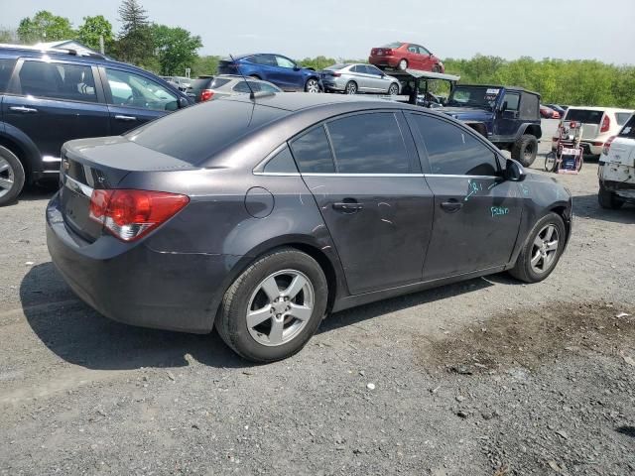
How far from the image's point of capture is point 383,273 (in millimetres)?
3902

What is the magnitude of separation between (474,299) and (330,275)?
68.2 inches

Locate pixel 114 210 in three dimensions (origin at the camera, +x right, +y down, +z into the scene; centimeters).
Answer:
(-108, -14, 302)

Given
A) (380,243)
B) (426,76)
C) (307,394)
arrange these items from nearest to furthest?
(307,394) < (380,243) < (426,76)

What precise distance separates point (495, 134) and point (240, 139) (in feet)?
36.8

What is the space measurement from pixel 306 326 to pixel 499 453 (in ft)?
4.36

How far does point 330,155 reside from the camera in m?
3.65

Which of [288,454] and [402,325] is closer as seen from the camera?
[288,454]

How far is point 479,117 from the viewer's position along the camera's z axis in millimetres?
12984

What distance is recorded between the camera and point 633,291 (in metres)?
5.39

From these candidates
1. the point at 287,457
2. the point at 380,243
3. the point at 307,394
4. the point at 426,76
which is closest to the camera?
the point at 287,457

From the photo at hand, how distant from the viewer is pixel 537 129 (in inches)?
577

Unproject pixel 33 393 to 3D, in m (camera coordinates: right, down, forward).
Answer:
(-1.50, 0.82, 3.01)

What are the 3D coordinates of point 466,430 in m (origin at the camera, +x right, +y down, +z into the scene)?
(0.78, 1.01, 2.97)

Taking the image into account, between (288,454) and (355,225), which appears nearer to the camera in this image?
(288,454)

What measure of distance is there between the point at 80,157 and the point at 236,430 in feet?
6.17

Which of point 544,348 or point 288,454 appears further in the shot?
point 544,348

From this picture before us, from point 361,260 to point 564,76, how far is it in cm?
6435

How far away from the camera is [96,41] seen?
76.8m

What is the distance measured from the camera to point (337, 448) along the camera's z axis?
2754mm

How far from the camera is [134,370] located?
3299 millimetres

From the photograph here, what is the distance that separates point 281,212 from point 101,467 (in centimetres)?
159

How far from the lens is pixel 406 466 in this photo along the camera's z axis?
2.67m
